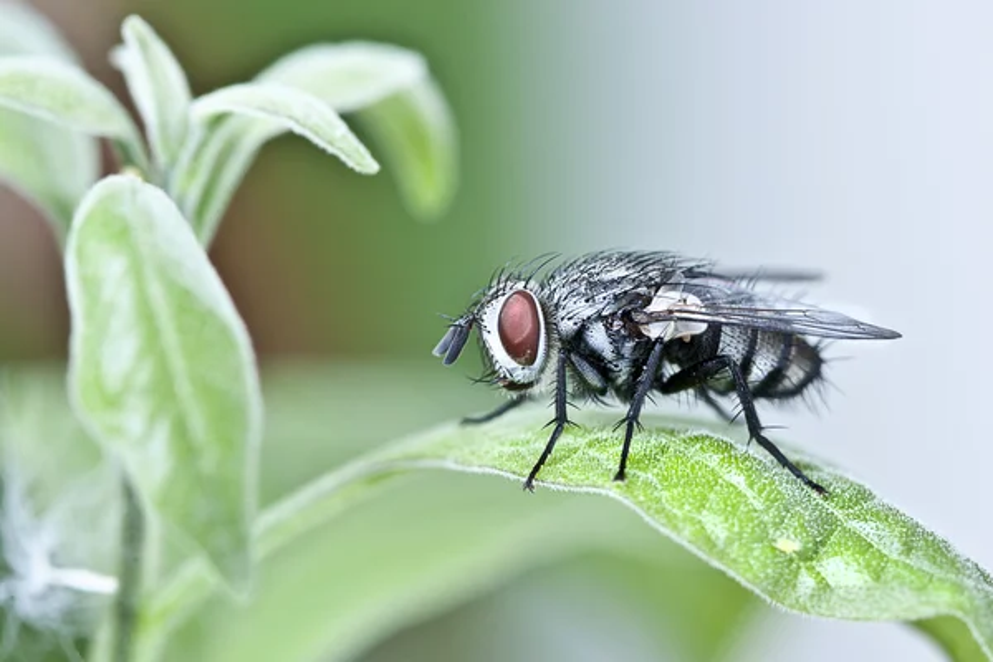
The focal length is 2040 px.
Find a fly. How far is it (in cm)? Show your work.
Location: (649, 338)
Endpoints: (447, 331), (894, 338)
Size in pixels = sqrt((894 - 447)^2 + (338 - 331)^2) = 447 px
Real size ≈ 1.1 cm
Distance from the camera = focal length * real size / size in pixels = 2040 * 1.1 / 447 = 5.0 cm
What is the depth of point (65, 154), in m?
0.046
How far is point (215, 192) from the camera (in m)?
0.045
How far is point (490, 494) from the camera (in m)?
0.057
